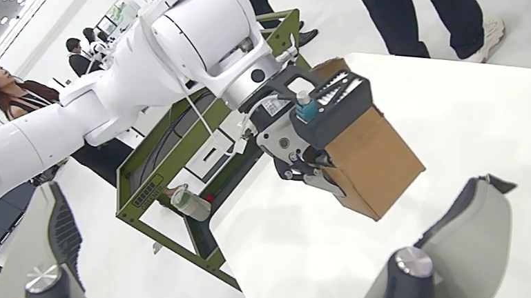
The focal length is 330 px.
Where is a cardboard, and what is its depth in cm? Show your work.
Pixel: (376, 167)
Edges: (343, 190), (402, 139)
Size in the image = √((402 - 343)² + (190 - 139)²) = 78 px
Actual size ≈ 8.6 cm
Depth = focal length × actual size / size in the image = 330 × 8.6 / 78 = 36.4 cm
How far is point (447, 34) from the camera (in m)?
1.50
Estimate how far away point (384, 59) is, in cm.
74.1
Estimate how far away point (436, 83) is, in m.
0.59
